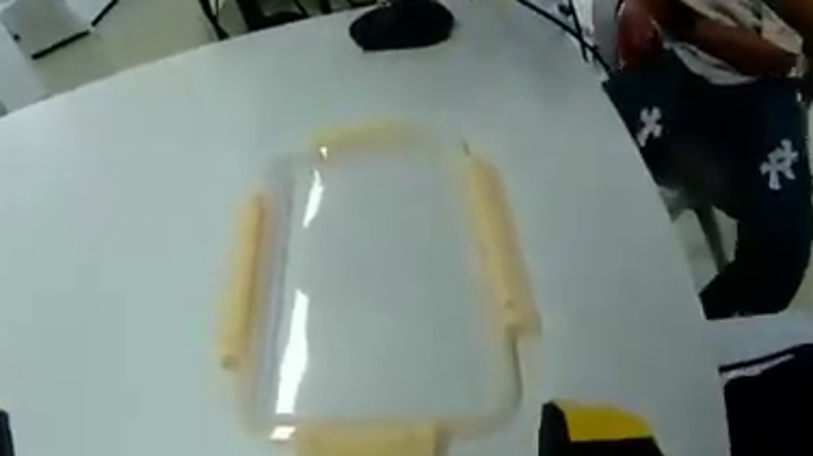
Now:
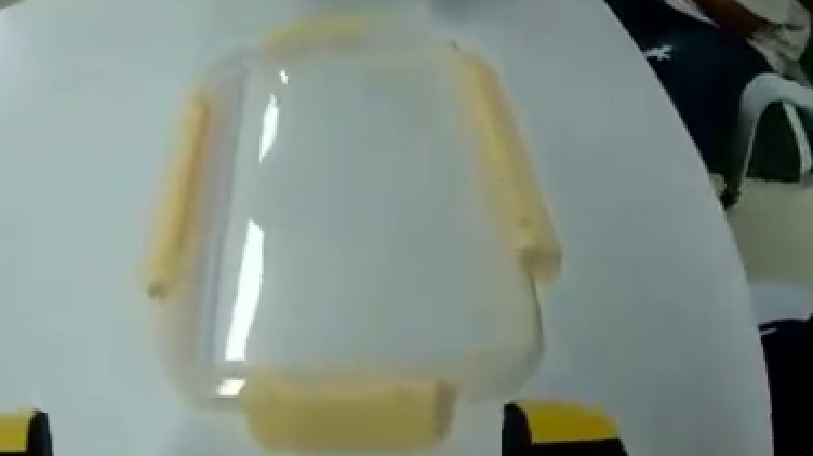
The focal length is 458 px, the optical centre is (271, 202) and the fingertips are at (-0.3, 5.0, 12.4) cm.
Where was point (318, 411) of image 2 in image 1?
[349, 449]
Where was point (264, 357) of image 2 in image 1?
[309, 410]
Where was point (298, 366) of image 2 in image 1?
[335, 418]
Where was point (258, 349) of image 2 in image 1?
[305, 403]
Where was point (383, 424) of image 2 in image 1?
out of view
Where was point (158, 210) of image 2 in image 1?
[227, 297]
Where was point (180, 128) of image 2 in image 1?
[241, 226]
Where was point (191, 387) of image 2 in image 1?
[252, 433]
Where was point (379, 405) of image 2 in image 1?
[393, 445]
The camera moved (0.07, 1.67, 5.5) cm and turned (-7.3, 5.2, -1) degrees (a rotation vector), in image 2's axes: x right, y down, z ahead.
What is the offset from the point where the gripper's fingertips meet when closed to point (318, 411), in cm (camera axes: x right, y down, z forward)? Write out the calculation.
Same point in image 1: (349, 449)
Lens distortion: too large to triangulate
Depth ≈ 13.8 cm
Right of the camera ≈ 1.6 cm
Down from the camera ≈ 6.8 cm
Offset = (right, down, depth) − fingertips = (1.6, 6.8, 13.8) − (-0.3, 5.0, 12.4) = (1.9, 1.8, 1.4) cm
Would the fingertips close on that exact spot? maybe
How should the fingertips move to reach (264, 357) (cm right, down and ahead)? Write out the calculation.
Same point in image 1: (309, 410)
Lens distortion: too large to triangulate
Depth ≈ 16.1 cm
Right of the camera ≈ -0.2 cm
Down from the camera ≈ 5.7 cm
Offset = (right, down, depth) − fingertips = (-0.2, 5.7, 16.1) − (-0.3, 5.0, 12.4) = (0.1, 0.7, 3.7) cm
Would the fingertips close on that exact spot? no
